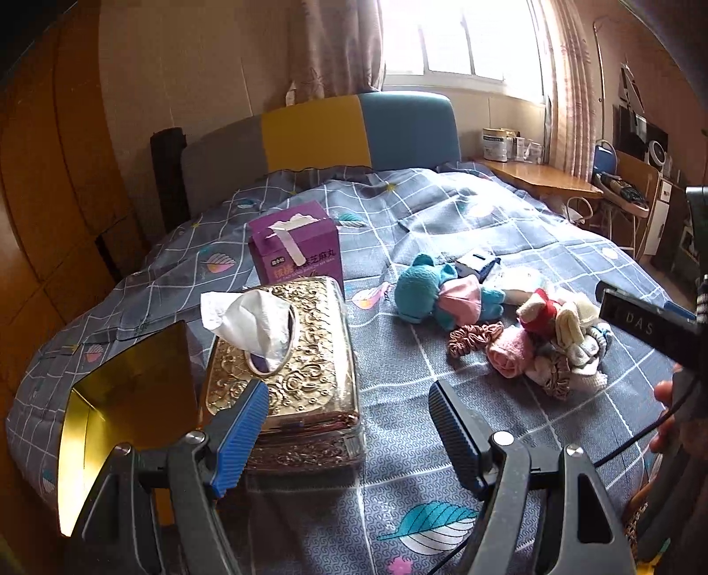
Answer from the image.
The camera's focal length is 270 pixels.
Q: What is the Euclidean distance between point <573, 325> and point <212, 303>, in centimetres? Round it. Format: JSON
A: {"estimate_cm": 34}
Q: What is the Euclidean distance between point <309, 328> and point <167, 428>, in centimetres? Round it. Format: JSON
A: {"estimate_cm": 25}
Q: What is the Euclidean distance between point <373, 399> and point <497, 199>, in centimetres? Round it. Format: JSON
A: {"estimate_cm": 60}
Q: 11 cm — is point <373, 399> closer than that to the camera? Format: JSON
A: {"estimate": false}
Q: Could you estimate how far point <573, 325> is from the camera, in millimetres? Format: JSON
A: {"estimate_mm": 211}
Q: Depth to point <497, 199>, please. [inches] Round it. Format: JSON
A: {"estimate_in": 23}
